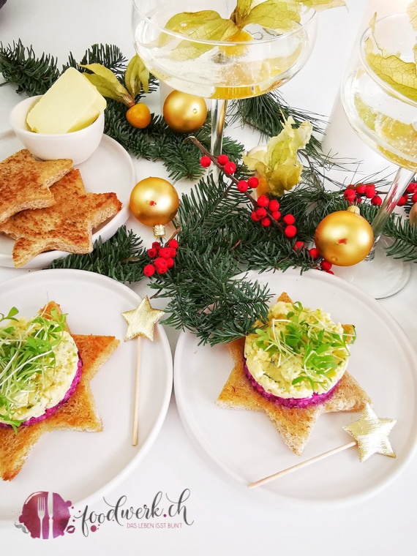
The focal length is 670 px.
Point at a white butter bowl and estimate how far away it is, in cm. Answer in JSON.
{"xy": [55, 141], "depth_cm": 52.8}
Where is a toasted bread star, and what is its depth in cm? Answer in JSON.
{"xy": [283, 415], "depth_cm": 43.7}
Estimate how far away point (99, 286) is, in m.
0.492
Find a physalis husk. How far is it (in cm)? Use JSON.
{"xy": [282, 157], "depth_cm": 50.2}
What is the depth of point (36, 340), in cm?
43.0
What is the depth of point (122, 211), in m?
0.528
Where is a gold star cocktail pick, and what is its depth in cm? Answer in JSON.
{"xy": [139, 331], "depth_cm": 46.5}
